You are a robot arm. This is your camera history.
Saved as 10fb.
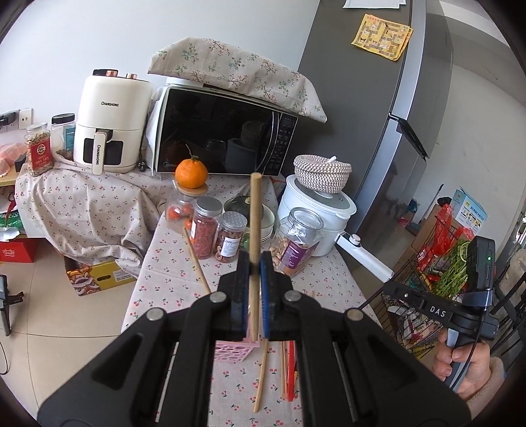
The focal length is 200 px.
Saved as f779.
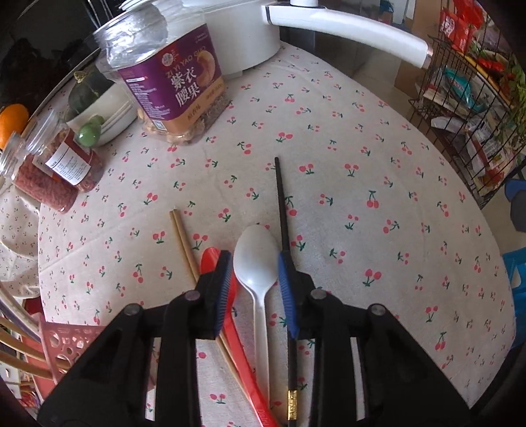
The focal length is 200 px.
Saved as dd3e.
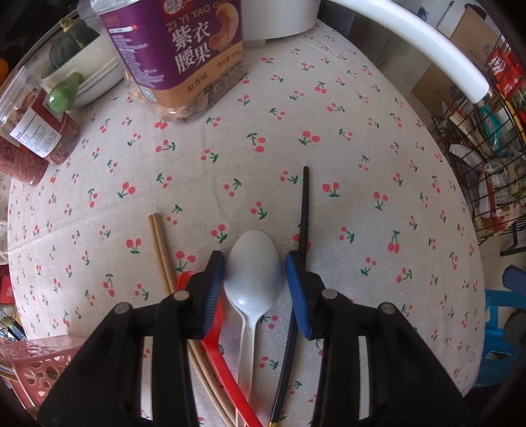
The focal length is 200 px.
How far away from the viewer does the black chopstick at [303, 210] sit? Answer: About 13 centimeters.
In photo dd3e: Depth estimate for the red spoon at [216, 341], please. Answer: Looks like 11 centimeters.
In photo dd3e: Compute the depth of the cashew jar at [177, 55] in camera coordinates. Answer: Close to 9 centimeters.
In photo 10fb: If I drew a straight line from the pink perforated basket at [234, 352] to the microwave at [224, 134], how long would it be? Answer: I'd say 54 centimeters.
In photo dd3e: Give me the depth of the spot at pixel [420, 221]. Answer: Its depth is about 13 centimeters.
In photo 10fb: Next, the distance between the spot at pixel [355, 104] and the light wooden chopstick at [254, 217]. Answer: approx 76 centimeters
